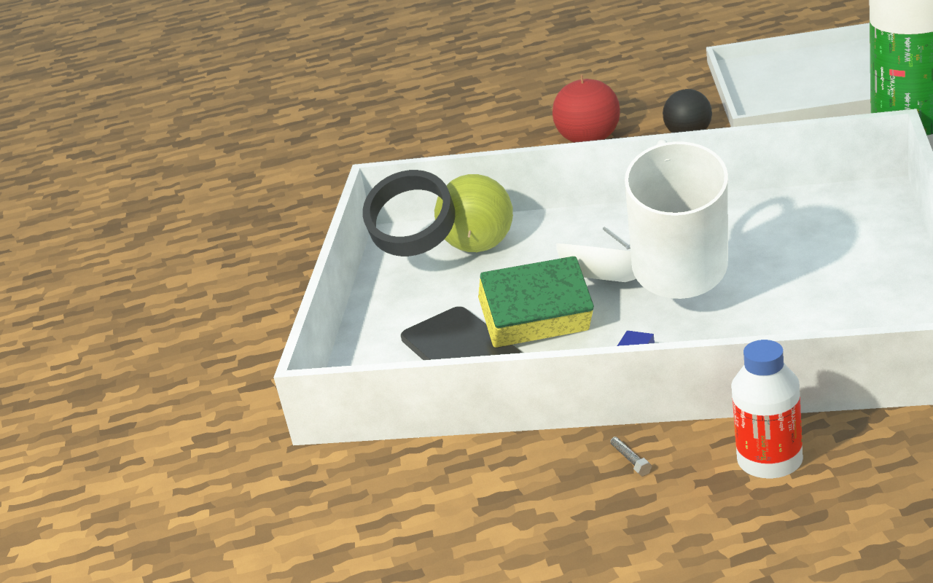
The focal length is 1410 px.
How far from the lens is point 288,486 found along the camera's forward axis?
1.209m

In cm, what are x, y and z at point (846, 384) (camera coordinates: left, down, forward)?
(-31.3, 7.7, 116.0)

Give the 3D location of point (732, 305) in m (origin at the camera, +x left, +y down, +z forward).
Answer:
(-0.251, 0.013, 1.328)

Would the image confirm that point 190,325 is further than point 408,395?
Yes

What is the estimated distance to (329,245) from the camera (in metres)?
1.404

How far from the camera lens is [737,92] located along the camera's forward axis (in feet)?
5.635

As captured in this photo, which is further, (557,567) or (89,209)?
(89,209)

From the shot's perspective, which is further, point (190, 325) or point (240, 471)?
point (190, 325)

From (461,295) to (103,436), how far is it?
375mm

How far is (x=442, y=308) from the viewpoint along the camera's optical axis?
1406 mm

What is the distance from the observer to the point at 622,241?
4.771 feet

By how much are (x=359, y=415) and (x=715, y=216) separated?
13.96 inches

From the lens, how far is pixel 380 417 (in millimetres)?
1230

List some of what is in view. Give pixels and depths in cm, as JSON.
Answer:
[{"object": "bottle", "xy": [767, 412], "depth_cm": 108.4}, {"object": "mug", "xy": [681, 238], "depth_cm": 122.6}]

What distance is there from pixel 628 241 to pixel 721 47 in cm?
45.7

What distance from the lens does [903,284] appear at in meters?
1.312

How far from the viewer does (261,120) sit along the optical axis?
1.890 metres

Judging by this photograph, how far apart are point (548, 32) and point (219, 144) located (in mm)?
496
